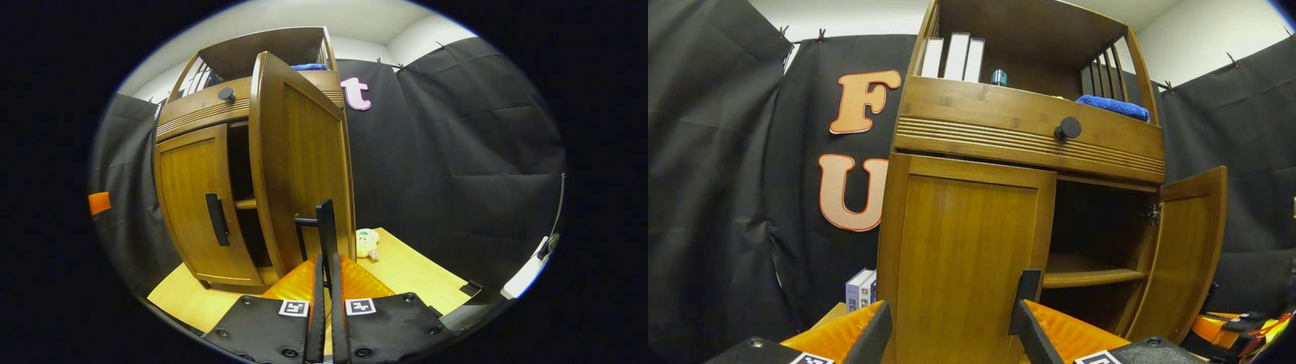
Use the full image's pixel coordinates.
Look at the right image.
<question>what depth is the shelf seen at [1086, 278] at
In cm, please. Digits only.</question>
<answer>44.8</answer>
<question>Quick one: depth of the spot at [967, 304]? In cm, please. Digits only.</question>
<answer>39.1</answer>
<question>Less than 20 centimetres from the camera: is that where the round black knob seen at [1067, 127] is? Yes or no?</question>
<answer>No.</answer>
